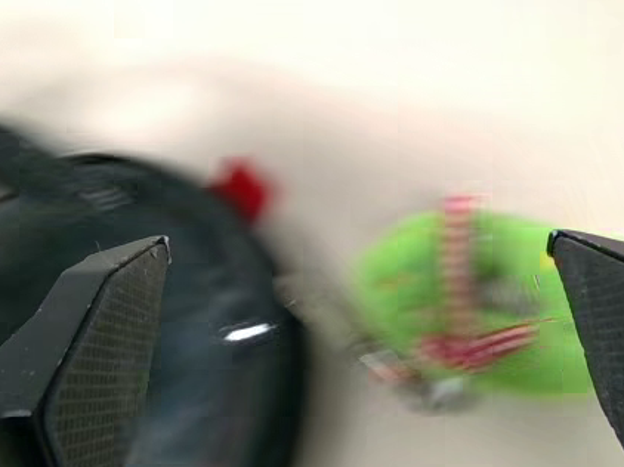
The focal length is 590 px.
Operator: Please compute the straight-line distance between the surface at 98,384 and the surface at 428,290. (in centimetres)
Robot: 11.8 centimetres
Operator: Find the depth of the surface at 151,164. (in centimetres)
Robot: Somewhere near 21.4 centimetres.
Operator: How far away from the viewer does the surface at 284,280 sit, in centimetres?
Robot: It's roughly 19.0 centimetres from the lens.
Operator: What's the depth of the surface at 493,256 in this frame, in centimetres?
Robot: Maybe 17.6 centimetres.
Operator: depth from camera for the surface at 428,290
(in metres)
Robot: The surface at 428,290 sits about 0.174 metres away.
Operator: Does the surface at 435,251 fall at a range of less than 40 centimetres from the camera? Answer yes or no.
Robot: yes
